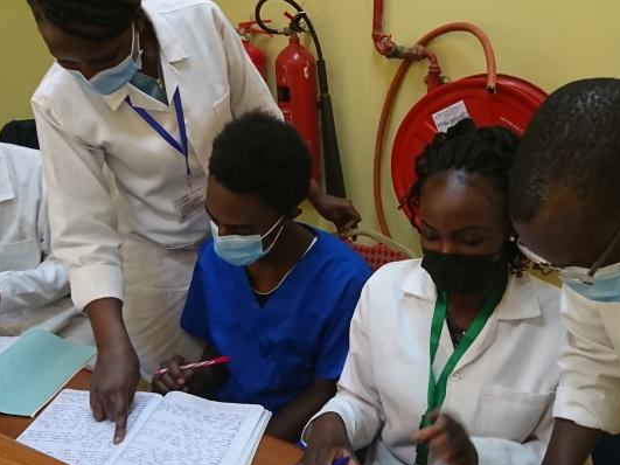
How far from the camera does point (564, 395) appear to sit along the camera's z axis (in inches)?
39.2

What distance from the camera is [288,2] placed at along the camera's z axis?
2.42 m

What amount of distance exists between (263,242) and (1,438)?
59 centimetres

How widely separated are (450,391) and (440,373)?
36 millimetres

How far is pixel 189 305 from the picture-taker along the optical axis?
5.09ft

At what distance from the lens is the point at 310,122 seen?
2.45 m

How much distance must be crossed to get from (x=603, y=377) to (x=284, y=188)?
0.69 metres

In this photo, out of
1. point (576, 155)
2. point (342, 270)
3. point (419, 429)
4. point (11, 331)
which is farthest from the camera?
point (11, 331)

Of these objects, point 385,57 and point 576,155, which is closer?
point 576,155

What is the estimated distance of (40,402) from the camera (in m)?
1.25

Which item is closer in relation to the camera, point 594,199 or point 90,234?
point 594,199

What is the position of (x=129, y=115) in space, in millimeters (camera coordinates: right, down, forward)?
(-403, -262, 1457)

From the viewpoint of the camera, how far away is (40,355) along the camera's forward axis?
141 centimetres

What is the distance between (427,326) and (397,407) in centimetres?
16

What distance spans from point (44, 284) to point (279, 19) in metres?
1.41

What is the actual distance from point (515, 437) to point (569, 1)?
1.39 metres

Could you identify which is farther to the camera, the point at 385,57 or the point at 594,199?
the point at 385,57

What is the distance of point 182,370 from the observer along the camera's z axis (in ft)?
4.47

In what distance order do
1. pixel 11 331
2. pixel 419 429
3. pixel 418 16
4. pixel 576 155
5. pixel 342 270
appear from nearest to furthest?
pixel 576 155 → pixel 419 429 → pixel 342 270 → pixel 11 331 → pixel 418 16

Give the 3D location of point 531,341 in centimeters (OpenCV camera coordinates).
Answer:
(39, 19, 112)

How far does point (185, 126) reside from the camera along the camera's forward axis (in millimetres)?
1489

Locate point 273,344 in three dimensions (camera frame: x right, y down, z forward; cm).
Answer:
(-8, 24, 138)

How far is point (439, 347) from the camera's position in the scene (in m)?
1.16
